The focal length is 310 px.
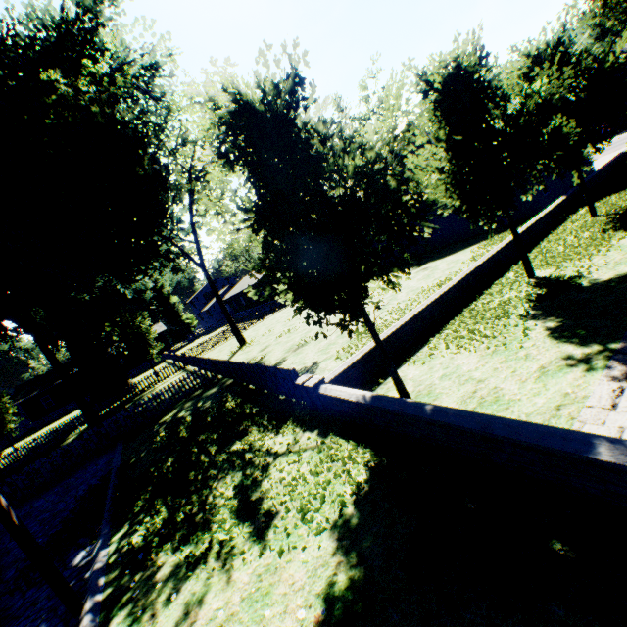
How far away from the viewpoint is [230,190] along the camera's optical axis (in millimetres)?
6434

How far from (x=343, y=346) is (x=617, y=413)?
9428 millimetres

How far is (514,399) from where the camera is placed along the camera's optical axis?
5672 millimetres

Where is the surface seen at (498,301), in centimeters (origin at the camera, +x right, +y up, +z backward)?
(577, 38, -979)

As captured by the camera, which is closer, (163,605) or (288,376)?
(163,605)

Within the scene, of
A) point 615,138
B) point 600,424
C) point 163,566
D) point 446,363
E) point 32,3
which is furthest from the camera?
point 615,138

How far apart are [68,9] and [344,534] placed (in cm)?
3878

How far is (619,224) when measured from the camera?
11250mm

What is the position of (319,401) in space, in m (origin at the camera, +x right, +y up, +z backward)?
(0.17, -2.31, -8.25)

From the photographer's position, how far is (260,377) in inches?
486

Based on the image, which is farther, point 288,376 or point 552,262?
point 552,262

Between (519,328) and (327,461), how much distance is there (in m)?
5.76

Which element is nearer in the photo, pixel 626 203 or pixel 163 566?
pixel 163 566

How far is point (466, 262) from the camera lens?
55.8ft

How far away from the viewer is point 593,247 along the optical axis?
34.4 ft

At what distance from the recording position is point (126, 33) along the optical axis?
23922 millimetres

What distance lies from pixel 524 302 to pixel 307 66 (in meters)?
8.22

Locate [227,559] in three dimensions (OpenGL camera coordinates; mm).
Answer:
(-1456, -4185, -5324)

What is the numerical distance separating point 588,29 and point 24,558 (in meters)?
121

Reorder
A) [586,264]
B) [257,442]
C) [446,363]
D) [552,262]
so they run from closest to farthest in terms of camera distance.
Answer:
[446,363]
[257,442]
[586,264]
[552,262]

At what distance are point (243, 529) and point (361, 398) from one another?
3.30m

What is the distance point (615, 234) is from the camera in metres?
10.6

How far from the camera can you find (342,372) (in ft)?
28.5
